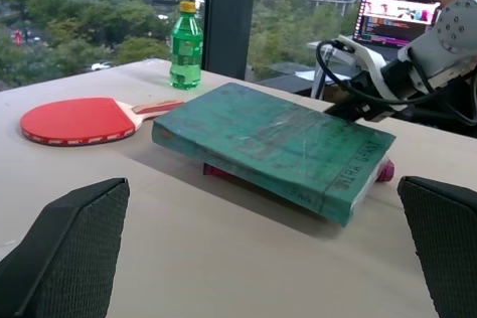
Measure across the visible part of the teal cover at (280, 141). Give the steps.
Real span: about 22.3 cm
Edges: (188, 101), (372, 182)
Span in the image = sqrt((372 - 188)^2 + (182 - 101)^2) = 201 px
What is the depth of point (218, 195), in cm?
39.7
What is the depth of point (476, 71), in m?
0.403
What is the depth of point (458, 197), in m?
0.079
